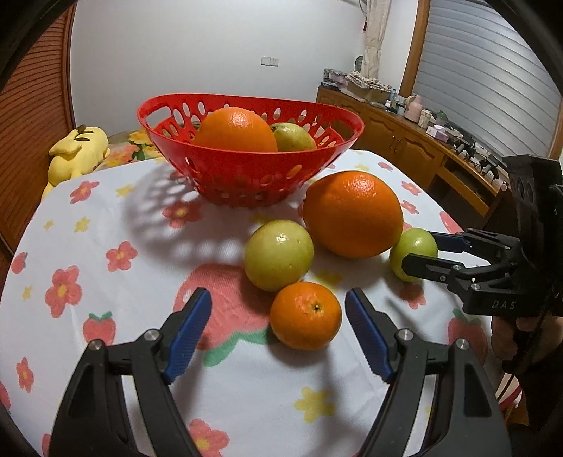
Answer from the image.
Looking at this photo, is point column 344, row 101 or point column 223, row 295 farther from where the picture was taken?
point column 344, row 101
Measure point column 223, row 295 to point column 290, row 415, straight line. Use millimetres. Digits only.
99
How far into the scene is point column 290, row 415, counting from the camera? Use millimetres. Digits only.
98
